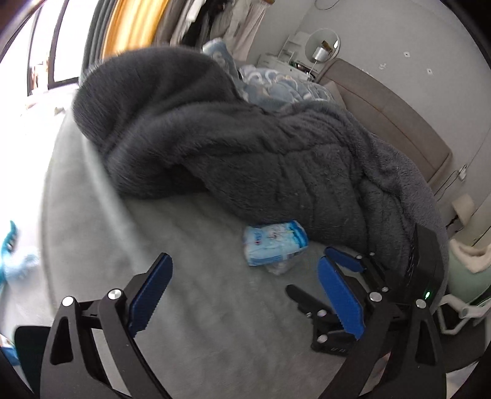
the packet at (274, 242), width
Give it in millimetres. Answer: That'd be about 73 mm.
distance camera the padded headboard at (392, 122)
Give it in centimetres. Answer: Roughly 114.9 cm from the viewpoint.
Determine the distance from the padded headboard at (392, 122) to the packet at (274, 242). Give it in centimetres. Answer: The distance is about 173.7 cm.
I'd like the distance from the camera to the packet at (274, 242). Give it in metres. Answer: Depth: 0.212 m.
